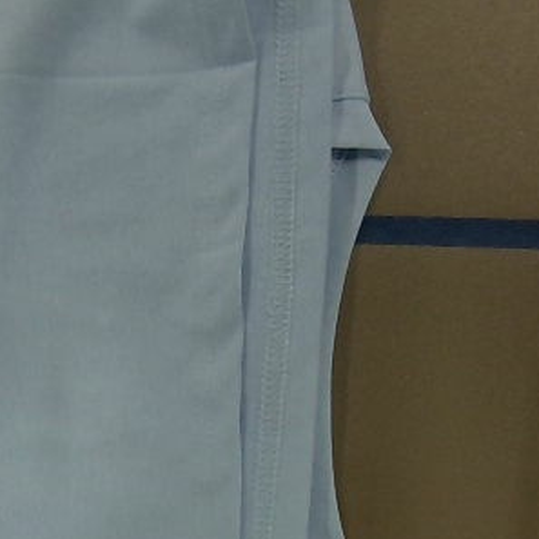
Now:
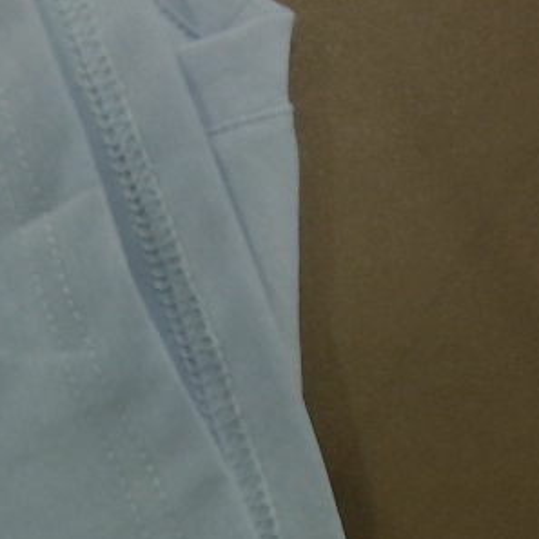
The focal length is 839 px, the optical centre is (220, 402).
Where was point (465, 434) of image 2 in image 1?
out of view
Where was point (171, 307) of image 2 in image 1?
out of view
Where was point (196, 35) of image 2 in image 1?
out of view
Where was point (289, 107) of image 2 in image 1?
out of view
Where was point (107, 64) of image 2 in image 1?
out of view
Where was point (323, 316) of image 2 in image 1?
out of view
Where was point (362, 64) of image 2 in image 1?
out of view
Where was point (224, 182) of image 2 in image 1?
out of view
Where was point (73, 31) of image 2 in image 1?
out of view
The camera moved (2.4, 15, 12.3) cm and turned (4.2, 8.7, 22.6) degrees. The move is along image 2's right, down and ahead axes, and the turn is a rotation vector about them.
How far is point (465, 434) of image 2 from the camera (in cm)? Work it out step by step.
Same point in image 1: out of view, so can't triangulate
Depth by eye ≈ 16.0 cm
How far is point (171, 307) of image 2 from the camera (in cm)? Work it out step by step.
Same point in image 1: out of view, so can't triangulate
Depth by eye ≈ 16.0 cm
